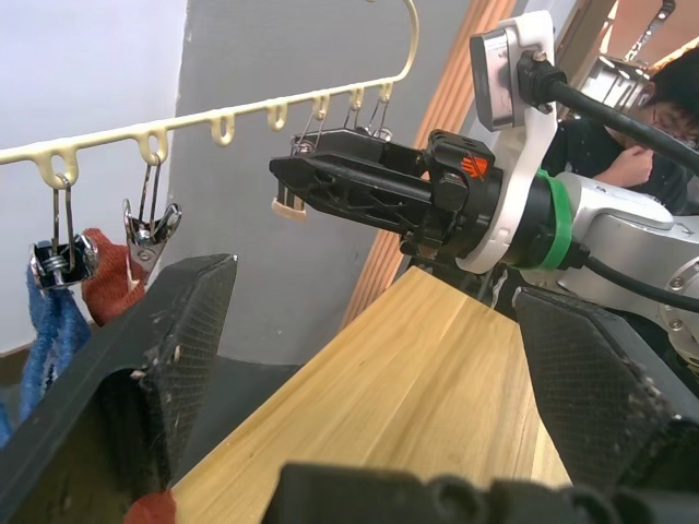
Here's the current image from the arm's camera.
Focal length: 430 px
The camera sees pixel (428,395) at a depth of 455 mm.
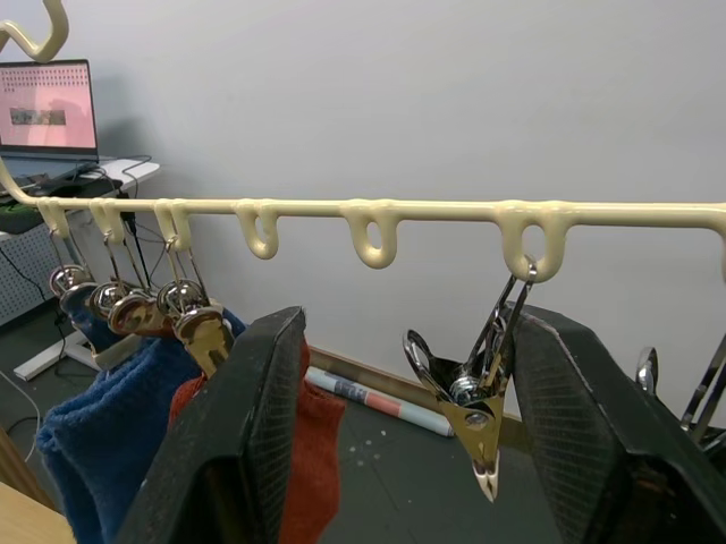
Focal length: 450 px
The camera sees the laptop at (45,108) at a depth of 1082 mm.
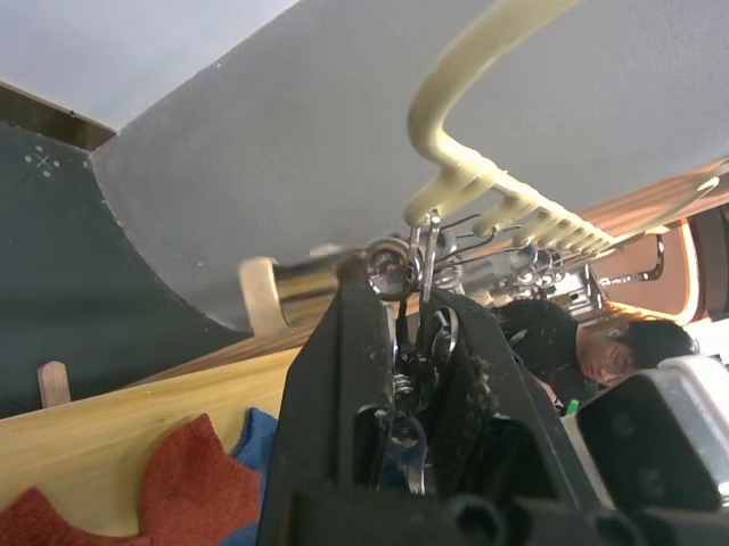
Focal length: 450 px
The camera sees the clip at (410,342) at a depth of 90 mm.
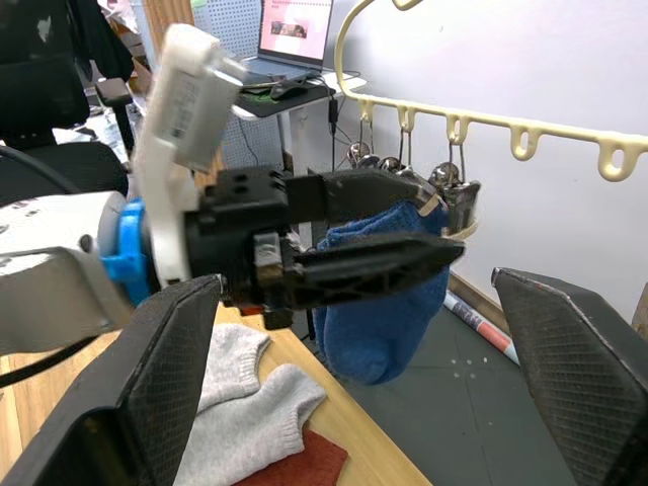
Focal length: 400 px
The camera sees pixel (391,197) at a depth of 193 mm.
